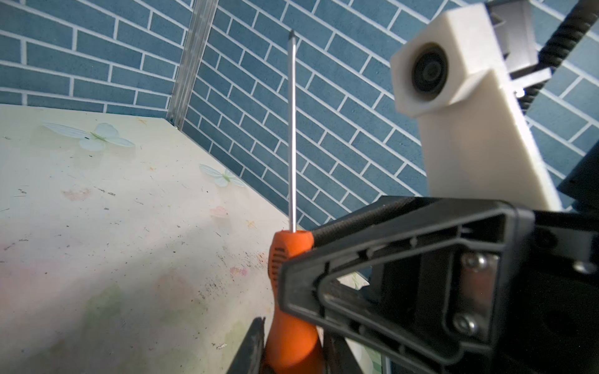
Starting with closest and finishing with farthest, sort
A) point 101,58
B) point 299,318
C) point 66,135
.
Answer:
1. point 299,318
2. point 66,135
3. point 101,58

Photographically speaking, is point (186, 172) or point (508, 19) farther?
point (186, 172)

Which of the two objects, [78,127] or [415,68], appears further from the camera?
[78,127]

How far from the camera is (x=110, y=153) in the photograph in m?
0.36

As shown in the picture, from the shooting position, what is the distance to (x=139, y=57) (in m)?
0.48

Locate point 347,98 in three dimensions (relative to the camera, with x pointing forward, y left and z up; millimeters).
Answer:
(462, -119, 210)

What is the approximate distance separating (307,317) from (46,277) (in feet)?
0.90

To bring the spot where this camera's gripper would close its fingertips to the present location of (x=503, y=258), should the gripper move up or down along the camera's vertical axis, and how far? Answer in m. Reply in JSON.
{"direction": "up", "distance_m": 0.033}

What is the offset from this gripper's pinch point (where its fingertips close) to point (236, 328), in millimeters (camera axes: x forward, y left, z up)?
(162, 68, -95)

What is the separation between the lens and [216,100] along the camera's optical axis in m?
0.56

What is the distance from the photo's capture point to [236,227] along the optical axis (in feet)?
1.27

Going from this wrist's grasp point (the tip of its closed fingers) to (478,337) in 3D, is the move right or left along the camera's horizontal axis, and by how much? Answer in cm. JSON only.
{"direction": "right", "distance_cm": 6.4}

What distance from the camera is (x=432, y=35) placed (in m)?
0.09

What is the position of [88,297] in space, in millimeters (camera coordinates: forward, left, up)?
(203, 199, -88)

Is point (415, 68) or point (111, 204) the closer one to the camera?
point (415, 68)

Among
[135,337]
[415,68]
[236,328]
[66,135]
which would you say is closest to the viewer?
[415,68]

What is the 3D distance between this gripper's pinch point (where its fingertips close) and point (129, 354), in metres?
0.19

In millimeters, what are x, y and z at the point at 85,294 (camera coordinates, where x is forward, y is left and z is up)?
(204, 203, -85)

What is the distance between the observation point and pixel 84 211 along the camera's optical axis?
264mm

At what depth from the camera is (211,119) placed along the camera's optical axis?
58.1cm

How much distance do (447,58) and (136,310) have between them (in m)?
0.30

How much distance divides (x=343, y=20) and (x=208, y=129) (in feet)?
1.35

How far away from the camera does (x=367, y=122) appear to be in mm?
459

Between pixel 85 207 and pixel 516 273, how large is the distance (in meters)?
0.39

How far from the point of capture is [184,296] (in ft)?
0.82

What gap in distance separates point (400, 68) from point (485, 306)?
0.325ft

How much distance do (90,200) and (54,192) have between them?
3.5cm
